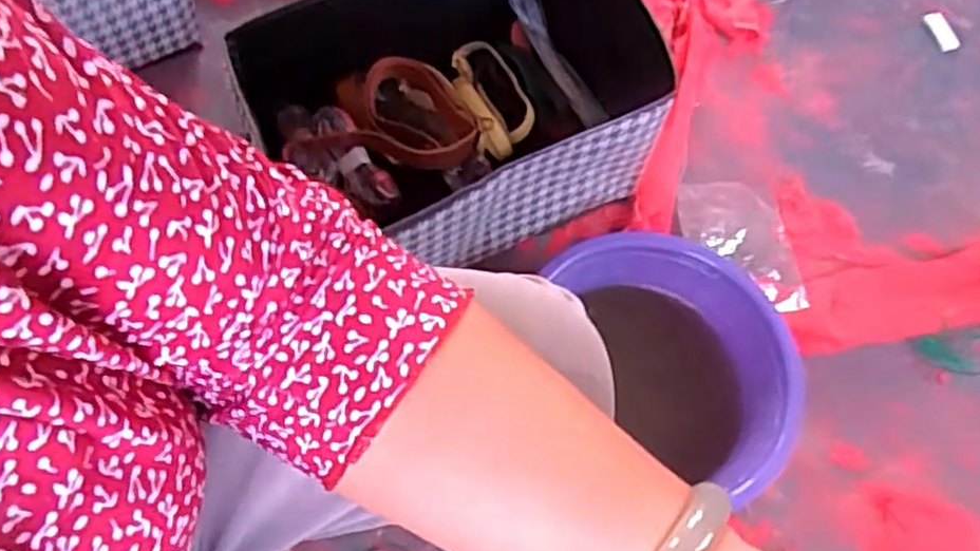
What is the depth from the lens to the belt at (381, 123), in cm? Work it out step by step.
Edge pixels: (293, 138), (461, 164)
Physical size across the view ~ 19.9 cm
Size in pixels = sqrt((461 - 293)**2 + (164 - 138)**2) = 170 px
Focal length ~ 770 px
Distance from the camera = focal length * physical size / size in pixels = 770 * 19.9 / 170 = 90.1 cm
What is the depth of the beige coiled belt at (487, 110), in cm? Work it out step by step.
Edge pixels: (462, 44), (512, 153)
Physical size across the view ~ 14.6 cm
Size in pixels = sqrt((512 - 462)**2 + (153 - 44)**2) = 120 px
Distance from the camera = focal length * physical size / size in pixels = 770 * 14.6 / 120 = 93.7 cm
